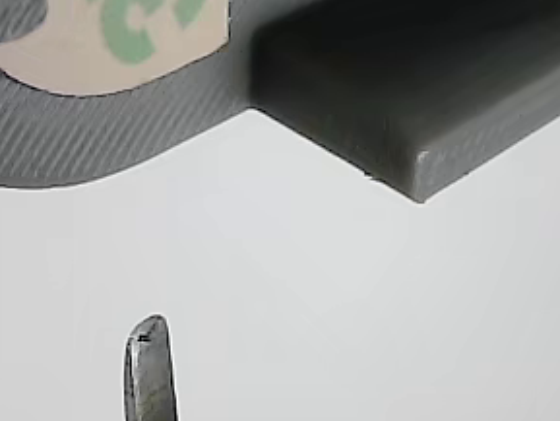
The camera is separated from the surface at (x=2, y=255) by 19.2 centimetres.
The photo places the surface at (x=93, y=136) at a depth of 11.8 centimetres.
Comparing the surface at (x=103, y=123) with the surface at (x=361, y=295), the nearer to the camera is the surface at (x=103, y=123).
